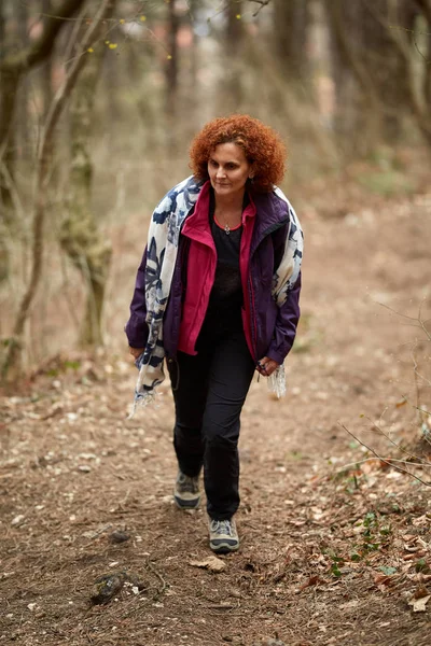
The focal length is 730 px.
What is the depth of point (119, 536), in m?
4.258
